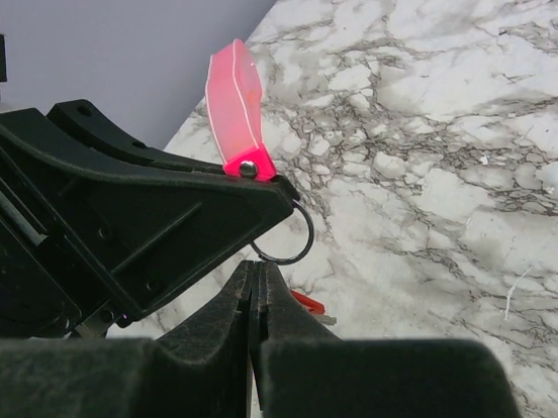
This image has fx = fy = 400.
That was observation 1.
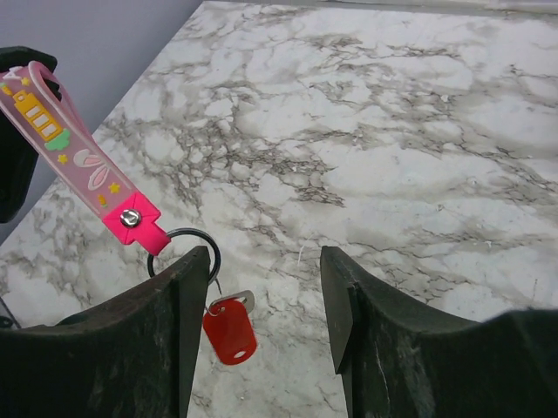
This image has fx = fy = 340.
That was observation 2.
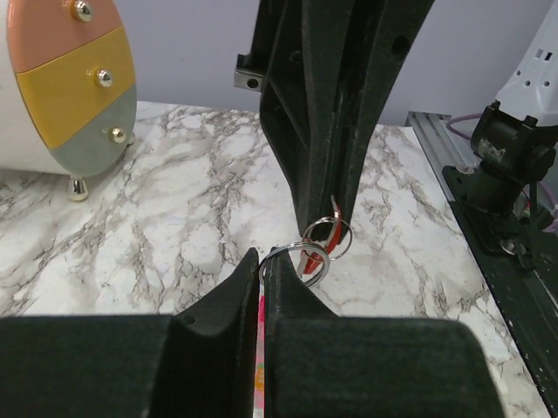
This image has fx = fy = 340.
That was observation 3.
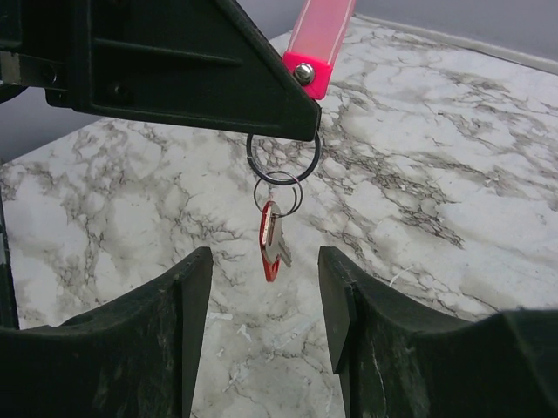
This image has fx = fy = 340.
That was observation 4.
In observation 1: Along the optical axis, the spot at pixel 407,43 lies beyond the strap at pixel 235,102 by 28.9 cm.
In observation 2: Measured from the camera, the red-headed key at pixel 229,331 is 17.0 cm away.
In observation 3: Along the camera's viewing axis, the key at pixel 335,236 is 13.9 cm out.
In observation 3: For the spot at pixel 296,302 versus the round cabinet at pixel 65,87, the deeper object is the round cabinet at pixel 65,87.
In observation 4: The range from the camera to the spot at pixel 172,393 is 8.7 cm.
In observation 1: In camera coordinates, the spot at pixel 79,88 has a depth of 57.8 cm.
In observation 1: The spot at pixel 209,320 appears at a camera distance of 8.8 cm.
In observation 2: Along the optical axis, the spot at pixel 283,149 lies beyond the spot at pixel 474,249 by 14.7 cm.
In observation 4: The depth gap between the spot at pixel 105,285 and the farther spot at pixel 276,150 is 9.9 cm.
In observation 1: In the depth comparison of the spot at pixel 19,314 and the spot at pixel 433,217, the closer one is the spot at pixel 19,314.
